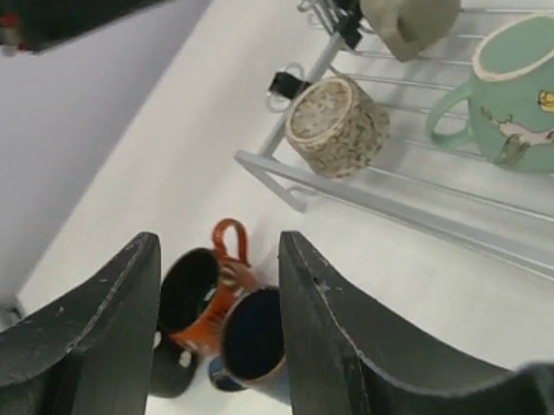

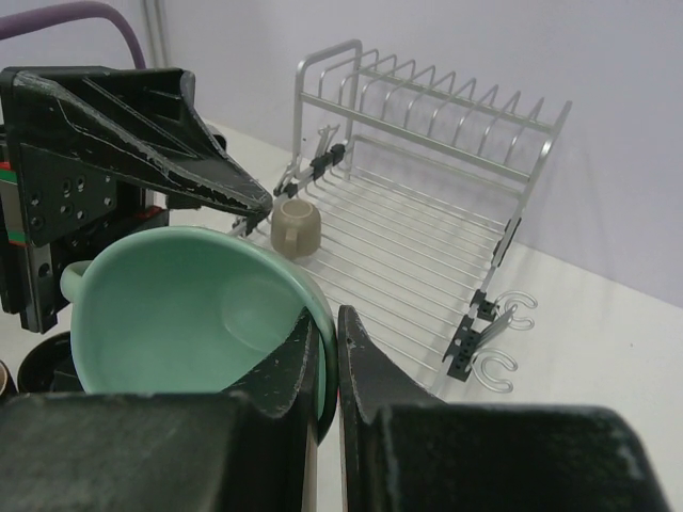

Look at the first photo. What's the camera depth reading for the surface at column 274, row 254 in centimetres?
51.8

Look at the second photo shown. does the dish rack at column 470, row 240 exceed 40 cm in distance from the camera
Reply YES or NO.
YES

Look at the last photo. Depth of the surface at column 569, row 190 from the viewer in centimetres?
59.3

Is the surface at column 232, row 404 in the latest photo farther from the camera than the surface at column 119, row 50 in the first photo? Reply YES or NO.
NO

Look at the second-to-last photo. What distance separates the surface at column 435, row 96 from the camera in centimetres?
48.5

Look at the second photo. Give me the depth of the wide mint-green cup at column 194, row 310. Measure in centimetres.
17.3

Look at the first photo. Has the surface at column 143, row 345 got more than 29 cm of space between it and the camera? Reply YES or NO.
NO

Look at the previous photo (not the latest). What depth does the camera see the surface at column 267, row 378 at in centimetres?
35.5

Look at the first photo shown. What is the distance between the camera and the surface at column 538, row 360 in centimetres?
34.6

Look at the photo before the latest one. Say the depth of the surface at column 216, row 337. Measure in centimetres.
45.8

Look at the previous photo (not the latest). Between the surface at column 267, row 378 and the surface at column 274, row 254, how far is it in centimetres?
17.3

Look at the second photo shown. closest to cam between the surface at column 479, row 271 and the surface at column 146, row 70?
surface at column 146, row 70

